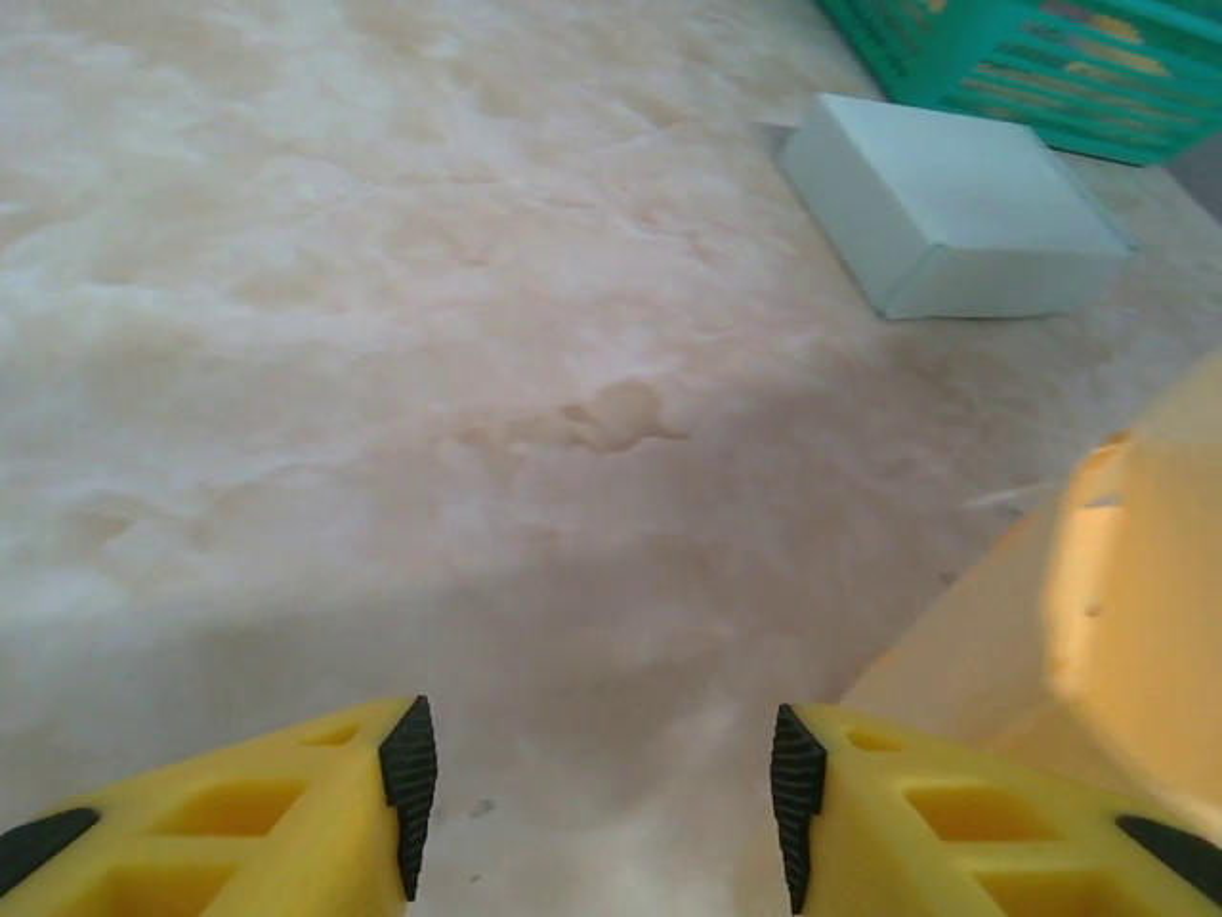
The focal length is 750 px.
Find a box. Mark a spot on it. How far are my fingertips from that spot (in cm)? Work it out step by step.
Where the fingertips would meet: at (604, 739), depth ≈ 9.4 cm
Box: at (951, 214), depth ≈ 32.3 cm
Ahead = object depth - fingertip depth = 32.3 - 9.4 = 22.9 cm
Right of the fingertips ≈ 15.3 cm
Down from the fingertips ≈ -14.3 cm
Total distance = √(ahead² + right² + down²) = √(22.9² + 15.3² + (-14.3)²) = 31.0 cm
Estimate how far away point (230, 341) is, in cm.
21.3
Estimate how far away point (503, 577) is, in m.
0.202
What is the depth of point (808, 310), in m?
0.319
